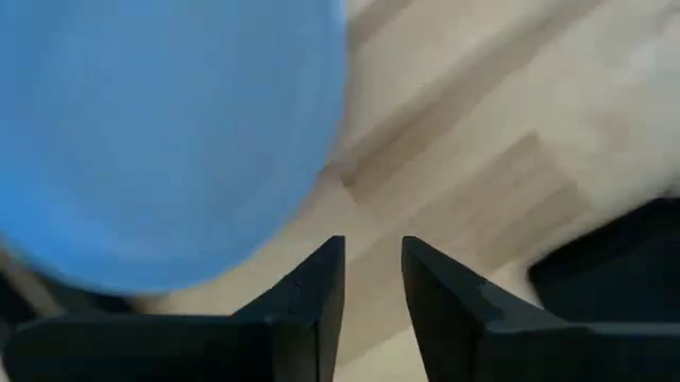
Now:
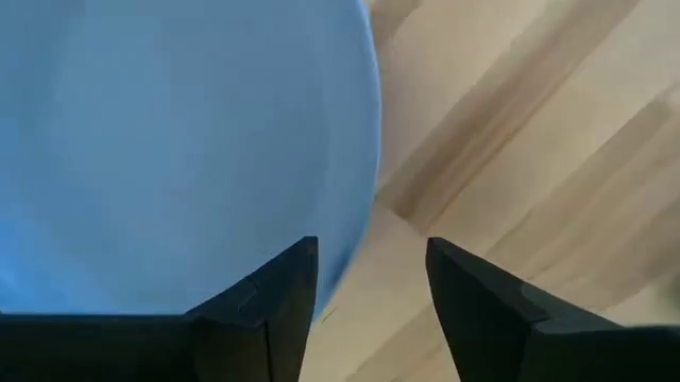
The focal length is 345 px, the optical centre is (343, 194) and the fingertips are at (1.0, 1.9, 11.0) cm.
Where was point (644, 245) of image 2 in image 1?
[515, 231]
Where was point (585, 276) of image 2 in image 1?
[475, 248]
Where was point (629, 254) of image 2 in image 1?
[505, 235]
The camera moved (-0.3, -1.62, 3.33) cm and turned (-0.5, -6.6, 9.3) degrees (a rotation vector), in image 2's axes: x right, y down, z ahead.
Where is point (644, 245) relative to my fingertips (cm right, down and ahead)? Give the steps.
Match in image 1: (515, 231)
Lens distortion: small
Corrected for the turn = (515, 231) rotated by (0.5, 6.6, -9.3) degrees = (571, 197)
Disparity in x = 571 − 644 = -73 px
Pixels from centre = 571 − 343 = 228 px
Depth = (focal length × move right − pixels from centre × move ahead) ÷ disparity = (345 × (-0.3) − 228 × 3.33) ÷ (-73) = (-103.5 − 759.24) ÷ (-73) = -862.74 ÷ (-73) = 11.8 cm
Right of the camera ≈ 10.5 cm
Down from the camera ≈ 1.8 cm
From the fingertips = (right, down, depth) − fingertips = (10.5, 1.8, 11.8) − (1.0, 1.9, 11.0) = (9.5, -0.1, 0.8) cm
Between the fingers? no
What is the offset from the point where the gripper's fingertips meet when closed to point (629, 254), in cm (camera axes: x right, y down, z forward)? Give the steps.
Match in image 1: (505, 235)
Lens distortion: small
Corrected for the turn = (505, 235) rotated by (0.5, 6.6, -9.3) degrees = (561, 203)
Disparity in x = 561 − 629 = -68 px
Pixels from centre = 561 − 343 = 218 px
Depth = (focal length × move right − pixels from centre × move ahead) ÷ disparity = (345 × (-0.3) − 218 × 3.33) ÷ (-68) = (-103.5 − 725.94) ÷ (-68) = -829.44 ÷ (-68) = 12.2 cm
Right of the camera ≈ 10.3 cm
Down from the camera ≈ 2.1 cm
From the fingertips = (right, down, depth) − fingertips = (10.3, 2.1, 12.2) − (1.0, 1.9, 11.0) = (9.3, 0.2, 1.2) cm
Between the fingers? no
